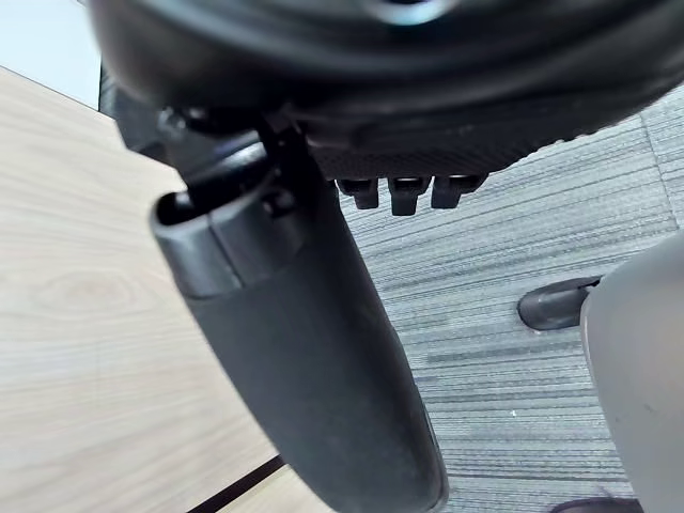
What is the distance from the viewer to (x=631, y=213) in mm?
491

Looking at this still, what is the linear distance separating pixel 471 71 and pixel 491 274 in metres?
0.579

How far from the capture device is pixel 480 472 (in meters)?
0.546

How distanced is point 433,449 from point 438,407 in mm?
575

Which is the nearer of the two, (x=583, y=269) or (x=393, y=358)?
(x=393, y=358)

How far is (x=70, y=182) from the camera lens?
0.979ft

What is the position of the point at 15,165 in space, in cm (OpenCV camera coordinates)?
(-27.7, -7.9, 26.3)

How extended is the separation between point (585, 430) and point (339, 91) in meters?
0.639

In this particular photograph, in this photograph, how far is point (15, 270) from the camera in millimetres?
251

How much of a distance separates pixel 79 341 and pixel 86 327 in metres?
0.013

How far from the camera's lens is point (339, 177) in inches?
2.91

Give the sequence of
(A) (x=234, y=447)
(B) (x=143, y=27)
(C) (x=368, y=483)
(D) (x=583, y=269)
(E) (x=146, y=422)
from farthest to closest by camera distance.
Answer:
(D) (x=583, y=269) > (A) (x=234, y=447) > (E) (x=146, y=422) > (C) (x=368, y=483) > (B) (x=143, y=27)

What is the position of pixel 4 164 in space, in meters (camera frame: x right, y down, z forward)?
(-0.280, -0.078, 0.256)

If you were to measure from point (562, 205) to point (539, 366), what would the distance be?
0.868ft

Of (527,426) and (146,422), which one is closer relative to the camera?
(146,422)

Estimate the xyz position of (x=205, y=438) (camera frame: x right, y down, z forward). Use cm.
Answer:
(-16.8, 20.9, 37.8)

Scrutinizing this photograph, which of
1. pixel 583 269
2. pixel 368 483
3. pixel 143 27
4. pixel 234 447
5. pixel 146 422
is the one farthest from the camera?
pixel 583 269

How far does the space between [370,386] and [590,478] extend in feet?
2.083

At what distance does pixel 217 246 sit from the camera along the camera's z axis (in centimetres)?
4.5

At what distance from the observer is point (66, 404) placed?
0.872ft

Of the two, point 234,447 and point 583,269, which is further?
point 583,269

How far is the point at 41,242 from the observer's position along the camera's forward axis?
0.271 metres

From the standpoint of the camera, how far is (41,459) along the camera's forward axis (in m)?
0.243
